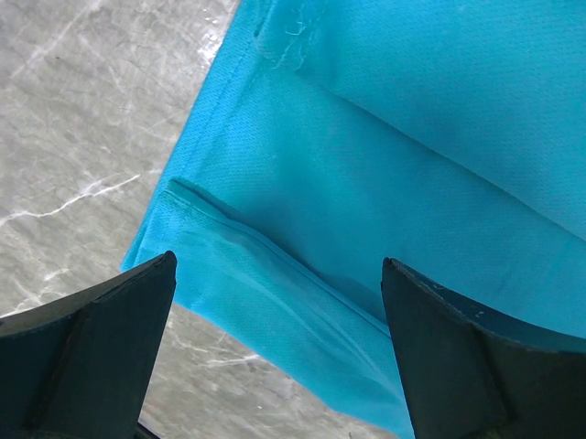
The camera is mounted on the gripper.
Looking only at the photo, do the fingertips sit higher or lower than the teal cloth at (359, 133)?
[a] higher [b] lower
[b]
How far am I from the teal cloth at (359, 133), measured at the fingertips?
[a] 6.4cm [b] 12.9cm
[a]
